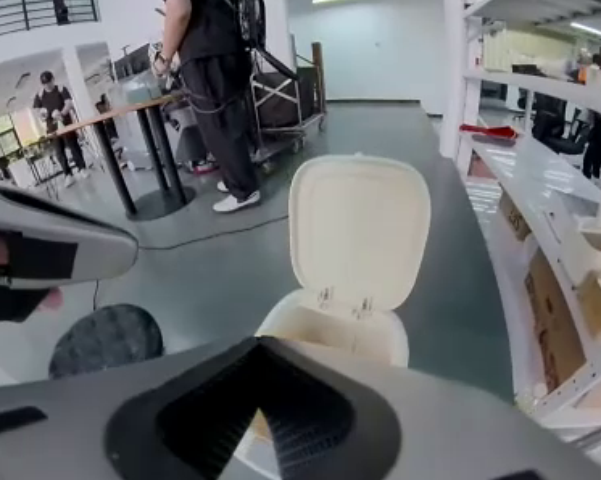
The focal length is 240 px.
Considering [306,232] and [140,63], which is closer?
[306,232]

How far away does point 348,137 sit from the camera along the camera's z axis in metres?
2.60

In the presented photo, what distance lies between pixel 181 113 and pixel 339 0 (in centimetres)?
437.9

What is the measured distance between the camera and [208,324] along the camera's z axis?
825mm

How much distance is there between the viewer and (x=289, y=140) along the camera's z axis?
208.8cm

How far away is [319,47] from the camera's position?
11.293 ft

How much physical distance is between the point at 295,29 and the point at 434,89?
307.5 cm

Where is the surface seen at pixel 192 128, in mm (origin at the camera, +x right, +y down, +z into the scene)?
(-917, -976, 1835)

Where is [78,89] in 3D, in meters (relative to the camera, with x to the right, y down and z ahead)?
(-4.273, -2.953, 3.012)

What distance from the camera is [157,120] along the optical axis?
121.4cm

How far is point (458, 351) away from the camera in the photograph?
69.6 cm

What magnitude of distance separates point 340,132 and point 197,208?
205.6cm

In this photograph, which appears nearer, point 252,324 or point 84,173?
point 252,324

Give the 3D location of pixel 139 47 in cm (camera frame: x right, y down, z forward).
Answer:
(-260.4, -326.0, 279.1)

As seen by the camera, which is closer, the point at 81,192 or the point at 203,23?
the point at 203,23

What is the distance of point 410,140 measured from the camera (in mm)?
2377

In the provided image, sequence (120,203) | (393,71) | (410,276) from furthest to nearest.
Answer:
(393,71) > (120,203) > (410,276)

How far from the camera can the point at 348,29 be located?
152.30 inches

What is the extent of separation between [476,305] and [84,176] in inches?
177.68

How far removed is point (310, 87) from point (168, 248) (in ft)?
7.51

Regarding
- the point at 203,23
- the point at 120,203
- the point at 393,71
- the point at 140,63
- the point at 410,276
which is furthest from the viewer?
the point at 393,71

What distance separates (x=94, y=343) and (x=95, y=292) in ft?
2.12

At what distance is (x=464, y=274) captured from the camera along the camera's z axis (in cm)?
94.2
